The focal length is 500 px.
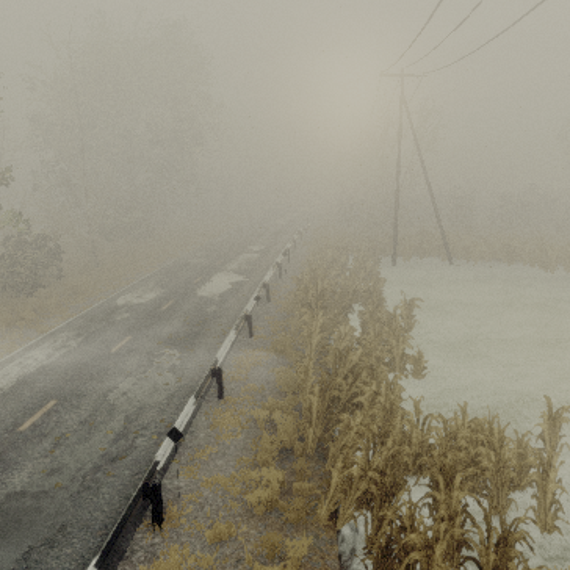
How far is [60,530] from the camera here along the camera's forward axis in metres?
9.66

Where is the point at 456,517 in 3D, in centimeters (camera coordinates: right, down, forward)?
(284, 373, 838)

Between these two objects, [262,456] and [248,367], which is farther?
[248,367]

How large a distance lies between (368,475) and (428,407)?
227 inches

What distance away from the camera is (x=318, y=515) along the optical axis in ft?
31.4

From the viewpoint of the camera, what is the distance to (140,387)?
49.7 ft

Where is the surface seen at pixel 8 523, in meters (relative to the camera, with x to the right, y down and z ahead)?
(-4.69, 4.05, 9.89)

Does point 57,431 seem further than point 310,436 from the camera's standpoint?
Yes

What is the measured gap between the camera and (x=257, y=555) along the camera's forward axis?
29.1 ft

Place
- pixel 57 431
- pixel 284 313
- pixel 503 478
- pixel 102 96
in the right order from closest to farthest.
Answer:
pixel 503 478
pixel 57 431
pixel 284 313
pixel 102 96

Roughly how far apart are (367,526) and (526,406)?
7.48 m

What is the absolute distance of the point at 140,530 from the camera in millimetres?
9715

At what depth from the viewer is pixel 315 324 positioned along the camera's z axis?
16.0m

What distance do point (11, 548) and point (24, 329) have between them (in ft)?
47.8

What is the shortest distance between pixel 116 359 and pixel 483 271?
71.6ft

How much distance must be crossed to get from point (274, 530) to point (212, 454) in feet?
9.58

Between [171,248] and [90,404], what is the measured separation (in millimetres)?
28650

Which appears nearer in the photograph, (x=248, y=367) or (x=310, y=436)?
(x=310, y=436)

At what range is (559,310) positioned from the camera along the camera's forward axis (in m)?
22.0

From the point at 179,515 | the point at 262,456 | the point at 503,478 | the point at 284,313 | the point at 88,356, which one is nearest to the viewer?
the point at 503,478

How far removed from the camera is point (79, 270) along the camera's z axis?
3278cm

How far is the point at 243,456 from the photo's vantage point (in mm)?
11651
